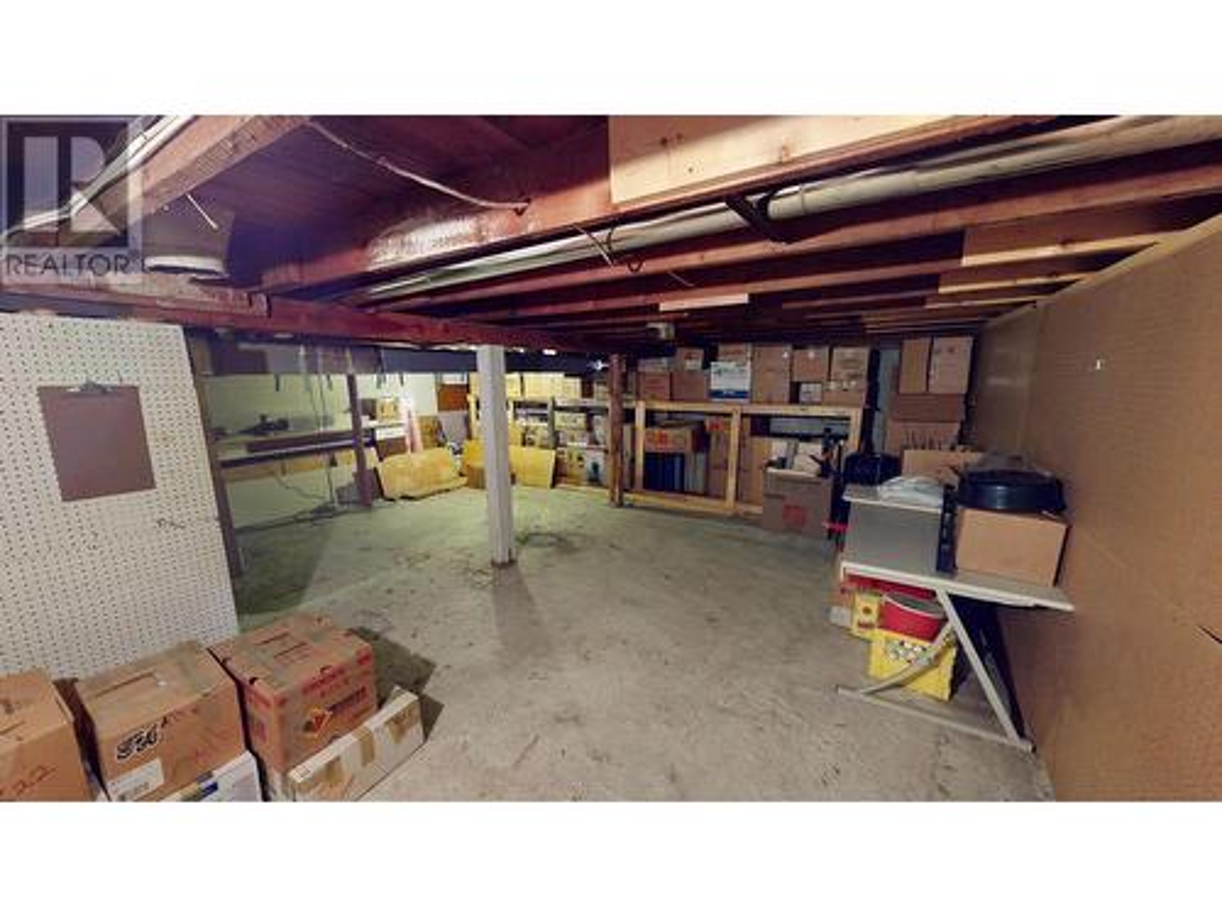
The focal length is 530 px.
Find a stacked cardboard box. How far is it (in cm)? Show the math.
Position in the image: (299, 688)
Edge pixels: (267, 786), (326, 619)
Span in pixels = sqrt((326 - 267)^2 + (786 - 619)^2) = 177 px
True span: about 46.2 cm
Distance from the camera = focal length * true span / span in pixels = 530 * 46.2 / 177 = 138.3 cm
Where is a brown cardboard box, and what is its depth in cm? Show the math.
Position in the image: (162, 722)
Edge pixels: (96, 756), (233, 683)
Span in pixels = sqrt((233 - 96)^2 + (756 - 683)^2) = 155 px
True span: about 36.0 cm
Distance from the camera = focal length * true span / span in pixels = 530 * 36.0 / 155 = 123.1 cm
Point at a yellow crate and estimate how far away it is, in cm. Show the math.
Position in the image: (900, 659)
Edge pixels: (871, 644), (949, 678)
Span in pixels = sqrt((949 - 871)^2 + (678 - 644)^2) = 85 px
True span: about 29.7 cm
Distance from the camera = focal length * true span / span in pixels = 530 * 29.7 / 85 = 185.2 cm
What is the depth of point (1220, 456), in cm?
93.6
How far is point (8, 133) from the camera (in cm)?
99.4
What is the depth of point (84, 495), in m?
1.398
